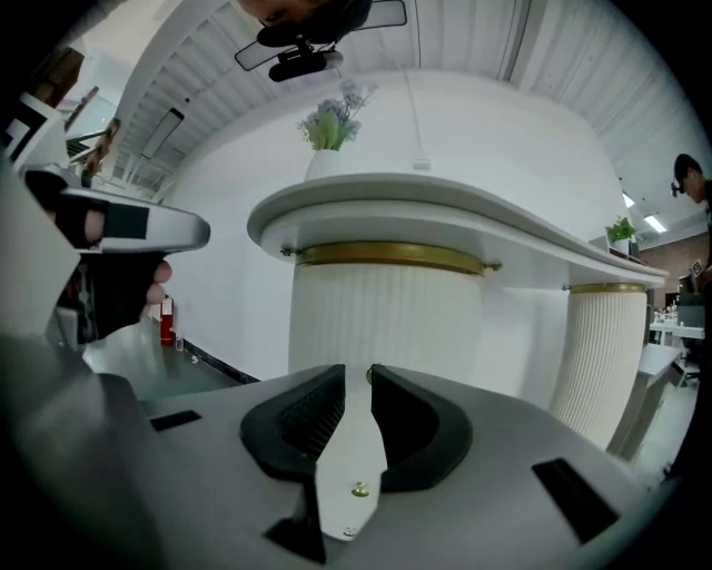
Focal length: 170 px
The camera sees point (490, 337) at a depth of 55.4 cm.
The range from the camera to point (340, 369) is 10.1 cm.
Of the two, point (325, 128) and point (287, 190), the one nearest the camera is point (287, 190).
